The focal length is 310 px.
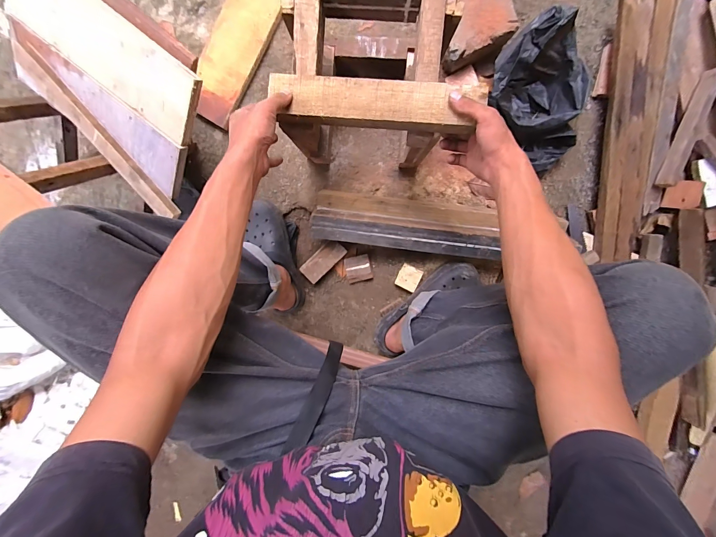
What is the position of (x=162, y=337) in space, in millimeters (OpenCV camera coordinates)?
(-174, 62, 273)

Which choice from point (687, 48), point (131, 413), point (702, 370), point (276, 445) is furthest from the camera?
point (702, 370)

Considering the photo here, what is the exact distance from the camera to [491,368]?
36.3cm

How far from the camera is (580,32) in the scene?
644mm

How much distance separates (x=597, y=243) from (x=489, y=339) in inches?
18.89

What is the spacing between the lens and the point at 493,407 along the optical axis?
0.35 m

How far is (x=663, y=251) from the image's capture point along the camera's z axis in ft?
2.23

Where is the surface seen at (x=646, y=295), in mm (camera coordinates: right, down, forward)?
(272, 25, 289)

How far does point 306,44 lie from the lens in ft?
1.52

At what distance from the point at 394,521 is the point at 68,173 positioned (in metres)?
0.67

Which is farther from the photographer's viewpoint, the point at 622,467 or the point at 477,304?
the point at 477,304

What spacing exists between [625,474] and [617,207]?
0.63 m

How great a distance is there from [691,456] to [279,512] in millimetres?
1074

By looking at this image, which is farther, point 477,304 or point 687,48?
point 687,48

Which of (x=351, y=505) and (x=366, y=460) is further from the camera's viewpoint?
(x=366, y=460)

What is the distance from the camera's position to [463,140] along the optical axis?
1.573ft

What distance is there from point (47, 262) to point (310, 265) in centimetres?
49.8

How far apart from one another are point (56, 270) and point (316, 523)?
0.995 feet

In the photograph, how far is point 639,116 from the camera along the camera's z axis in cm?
61.0

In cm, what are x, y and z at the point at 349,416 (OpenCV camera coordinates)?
(-1.0, 19.3, 39.8)

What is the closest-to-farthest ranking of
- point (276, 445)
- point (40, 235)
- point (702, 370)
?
point (40, 235) → point (276, 445) → point (702, 370)

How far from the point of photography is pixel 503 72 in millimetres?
586

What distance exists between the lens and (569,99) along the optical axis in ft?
1.97
